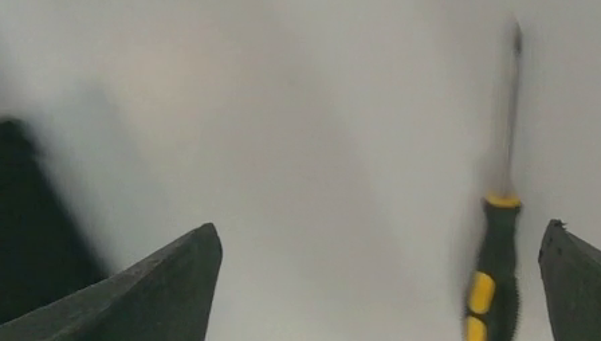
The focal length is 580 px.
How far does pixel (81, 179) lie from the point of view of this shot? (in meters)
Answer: ~0.357 m.
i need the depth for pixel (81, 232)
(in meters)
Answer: ~0.352 m.
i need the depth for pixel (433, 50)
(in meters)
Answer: ~0.254 m.
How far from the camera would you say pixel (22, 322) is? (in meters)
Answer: ~0.092 m.
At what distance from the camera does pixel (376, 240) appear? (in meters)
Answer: ~0.294 m.
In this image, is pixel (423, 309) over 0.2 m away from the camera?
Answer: Yes.
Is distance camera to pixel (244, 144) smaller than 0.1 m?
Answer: No.
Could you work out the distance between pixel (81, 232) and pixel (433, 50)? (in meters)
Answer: ~0.226 m.
